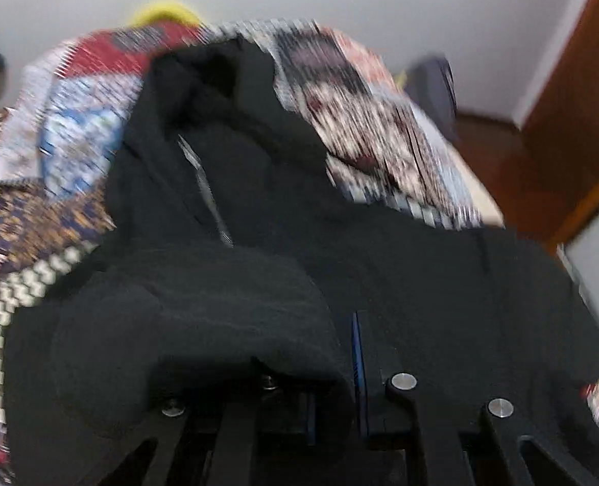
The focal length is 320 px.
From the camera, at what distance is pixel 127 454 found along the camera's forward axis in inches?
1.85

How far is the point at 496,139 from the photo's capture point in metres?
1.653

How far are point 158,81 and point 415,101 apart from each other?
1248 millimetres

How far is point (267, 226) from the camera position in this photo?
24.1 centimetres

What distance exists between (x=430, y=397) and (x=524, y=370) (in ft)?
0.839

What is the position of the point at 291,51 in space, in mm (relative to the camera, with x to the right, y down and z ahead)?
(-24, -354, 499)

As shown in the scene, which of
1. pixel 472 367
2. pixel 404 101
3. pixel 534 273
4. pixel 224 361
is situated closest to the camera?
pixel 224 361

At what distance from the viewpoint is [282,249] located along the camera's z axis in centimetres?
24.0

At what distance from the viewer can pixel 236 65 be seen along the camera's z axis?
0.913 ft

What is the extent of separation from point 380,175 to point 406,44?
1.241 metres

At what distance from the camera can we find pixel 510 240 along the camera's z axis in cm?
30.2

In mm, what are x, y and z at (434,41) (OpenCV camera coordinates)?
(636, -1010, 1196)

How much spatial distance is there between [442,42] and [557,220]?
45.01 inches

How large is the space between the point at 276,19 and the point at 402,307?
50.11 inches

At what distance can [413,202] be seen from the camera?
0.398m

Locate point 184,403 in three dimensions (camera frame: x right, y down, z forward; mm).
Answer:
(-31, 41, 69)

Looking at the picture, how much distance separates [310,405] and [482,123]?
2174 millimetres

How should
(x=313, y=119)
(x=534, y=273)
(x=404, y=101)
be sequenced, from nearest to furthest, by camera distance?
(x=534, y=273)
(x=313, y=119)
(x=404, y=101)

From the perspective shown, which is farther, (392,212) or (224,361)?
(392,212)

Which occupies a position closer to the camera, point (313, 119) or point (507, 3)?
point (313, 119)

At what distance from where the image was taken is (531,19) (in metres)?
1.042

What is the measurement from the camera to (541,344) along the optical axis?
242 millimetres

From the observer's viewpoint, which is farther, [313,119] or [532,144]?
[532,144]
